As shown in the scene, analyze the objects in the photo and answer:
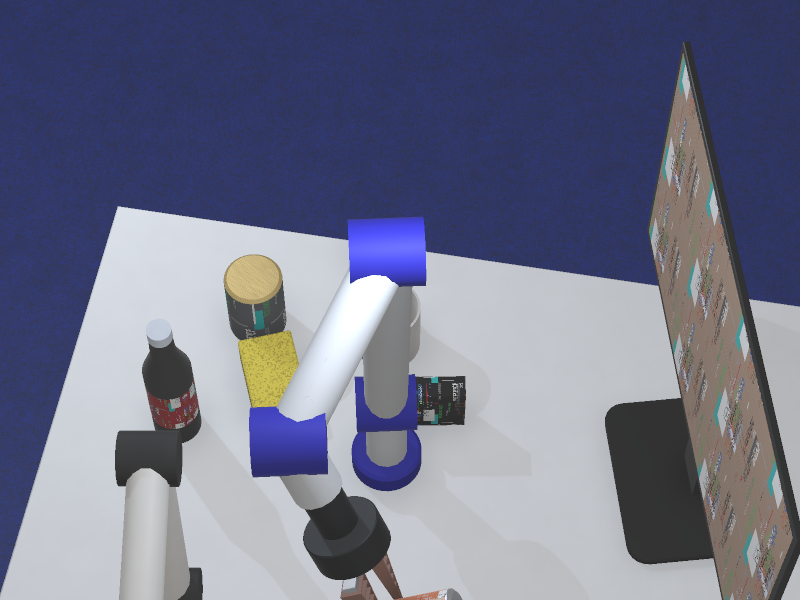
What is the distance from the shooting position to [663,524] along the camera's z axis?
2.408m

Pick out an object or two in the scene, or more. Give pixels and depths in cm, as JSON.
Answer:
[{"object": "monitor", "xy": [710, 387], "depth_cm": 221.4}, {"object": "can", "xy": [255, 297], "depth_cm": 246.2}]

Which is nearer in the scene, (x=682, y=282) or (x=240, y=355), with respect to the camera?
(x=682, y=282)

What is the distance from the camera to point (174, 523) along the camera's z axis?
2056 millimetres

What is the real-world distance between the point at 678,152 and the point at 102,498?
82.2 centimetres

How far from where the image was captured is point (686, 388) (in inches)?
92.65

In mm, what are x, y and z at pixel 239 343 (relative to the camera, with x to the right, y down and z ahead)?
(-204, 55, 2508)

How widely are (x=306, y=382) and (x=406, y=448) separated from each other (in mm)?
590

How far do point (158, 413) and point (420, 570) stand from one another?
374mm

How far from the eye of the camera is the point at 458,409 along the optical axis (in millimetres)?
2455

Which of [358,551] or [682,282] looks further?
[682,282]

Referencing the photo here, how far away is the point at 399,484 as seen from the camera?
7.971 ft

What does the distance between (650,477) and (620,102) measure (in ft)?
4.815

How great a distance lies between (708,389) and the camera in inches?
87.62

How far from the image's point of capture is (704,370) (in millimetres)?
2239

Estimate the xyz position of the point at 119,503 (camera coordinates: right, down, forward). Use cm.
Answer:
(-34.7, 25.2, 243.5)

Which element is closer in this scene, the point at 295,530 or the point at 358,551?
the point at 358,551

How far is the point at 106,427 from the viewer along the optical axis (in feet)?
8.171
